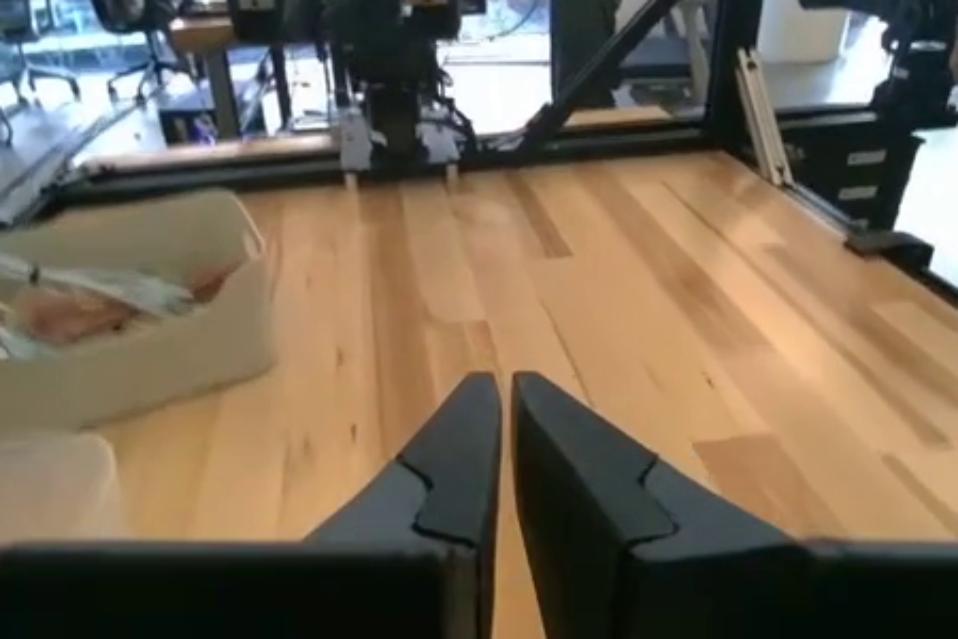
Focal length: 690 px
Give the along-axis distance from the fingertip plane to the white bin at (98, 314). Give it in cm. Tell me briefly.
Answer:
About 30.6 centimeters, forward only.
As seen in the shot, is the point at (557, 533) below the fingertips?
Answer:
Yes.
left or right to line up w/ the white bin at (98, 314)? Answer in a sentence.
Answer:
Pretty sure it's left.
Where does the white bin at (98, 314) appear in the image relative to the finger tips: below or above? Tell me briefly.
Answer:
In the image, the white bin at (98, 314) is above the finger tips.
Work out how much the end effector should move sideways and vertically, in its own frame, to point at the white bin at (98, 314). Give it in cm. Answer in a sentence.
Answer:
You'd move 22.9 centimeters left and 10.9 centimeters down.
